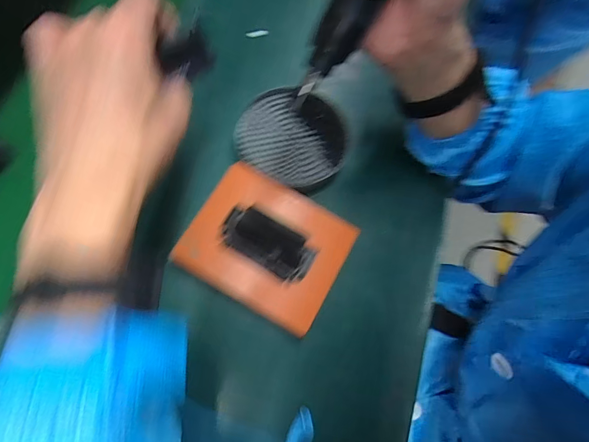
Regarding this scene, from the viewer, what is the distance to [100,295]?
0.467 feet

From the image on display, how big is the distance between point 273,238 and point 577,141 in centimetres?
26.5

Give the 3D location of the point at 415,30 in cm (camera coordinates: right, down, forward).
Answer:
(7.8, -12.5, 24.0)

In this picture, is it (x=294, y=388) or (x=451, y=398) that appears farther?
(x=451, y=398)

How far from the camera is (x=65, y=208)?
153 mm

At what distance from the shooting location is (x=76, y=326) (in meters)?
0.133

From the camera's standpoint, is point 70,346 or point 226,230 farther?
point 226,230

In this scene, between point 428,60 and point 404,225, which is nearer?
point 428,60

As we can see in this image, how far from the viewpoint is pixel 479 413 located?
30.7cm

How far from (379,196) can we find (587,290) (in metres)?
0.176

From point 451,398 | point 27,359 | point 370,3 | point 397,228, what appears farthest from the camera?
point 451,398

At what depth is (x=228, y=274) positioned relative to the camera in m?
0.309

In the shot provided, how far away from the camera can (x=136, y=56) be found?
182 mm

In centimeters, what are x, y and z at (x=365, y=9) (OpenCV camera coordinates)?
(4.3, -13.0, 22.1)

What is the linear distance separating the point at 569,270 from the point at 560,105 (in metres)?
0.155

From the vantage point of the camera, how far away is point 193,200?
1.223ft

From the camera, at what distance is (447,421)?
40.3 cm

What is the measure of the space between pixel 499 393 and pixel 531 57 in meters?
0.651

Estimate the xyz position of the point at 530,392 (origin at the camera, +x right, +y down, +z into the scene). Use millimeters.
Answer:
(171, 125, 276)

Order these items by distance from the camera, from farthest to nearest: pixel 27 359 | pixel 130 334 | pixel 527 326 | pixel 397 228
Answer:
1. pixel 397 228
2. pixel 527 326
3. pixel 130 334
4. pixel 27 359

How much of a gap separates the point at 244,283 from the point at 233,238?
4.5 centimetres

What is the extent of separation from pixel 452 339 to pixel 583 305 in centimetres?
19.9

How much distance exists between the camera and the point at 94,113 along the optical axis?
0.167 meters
